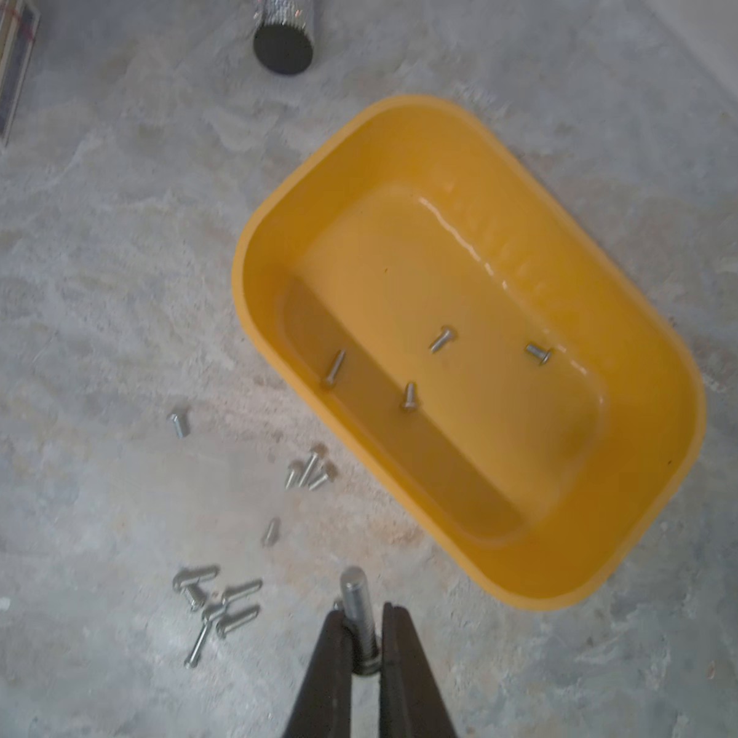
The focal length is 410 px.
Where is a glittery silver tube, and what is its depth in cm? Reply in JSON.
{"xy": [286, 37], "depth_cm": 26.0}
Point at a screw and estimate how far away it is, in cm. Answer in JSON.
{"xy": [232, 621], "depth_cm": 24.5}
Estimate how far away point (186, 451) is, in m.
0.256
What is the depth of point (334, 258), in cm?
27.3
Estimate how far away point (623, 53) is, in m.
0.313
